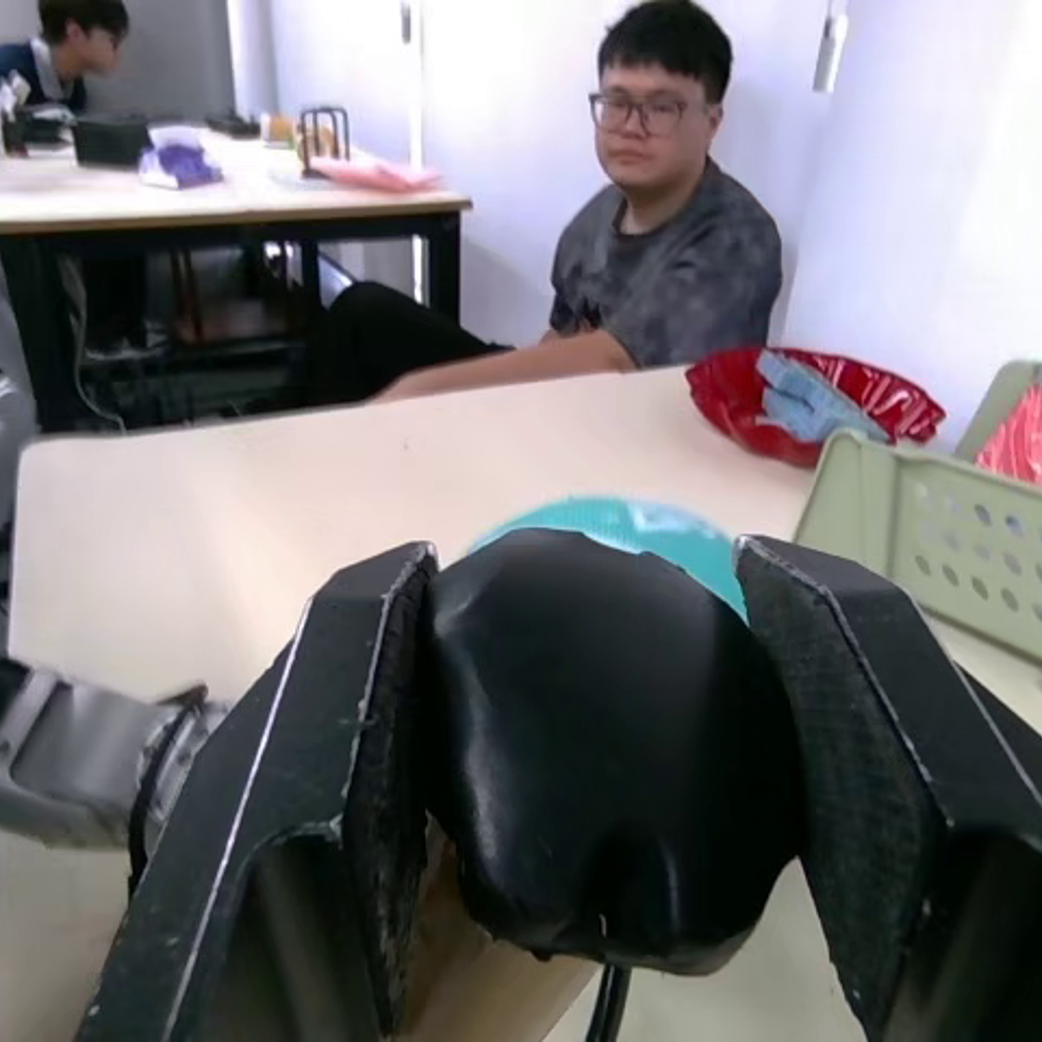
the black handle at [604, 741]_width:
3.4 centimetres
camera depth of the black handle at [604, 741]:
7.1 centimetres
